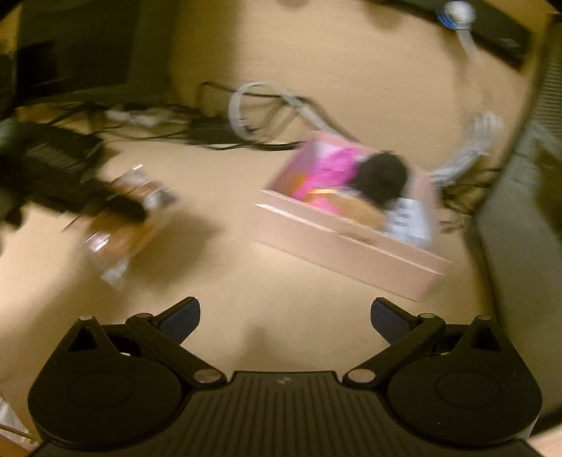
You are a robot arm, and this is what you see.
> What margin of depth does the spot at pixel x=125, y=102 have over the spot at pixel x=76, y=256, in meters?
0.109 m
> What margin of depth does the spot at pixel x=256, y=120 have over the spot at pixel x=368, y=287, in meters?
0.192 m
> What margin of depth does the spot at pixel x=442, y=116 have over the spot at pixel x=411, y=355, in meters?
0.274 m
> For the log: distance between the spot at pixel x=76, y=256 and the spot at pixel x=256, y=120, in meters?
0.381 m
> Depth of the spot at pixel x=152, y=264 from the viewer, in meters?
0.242 m
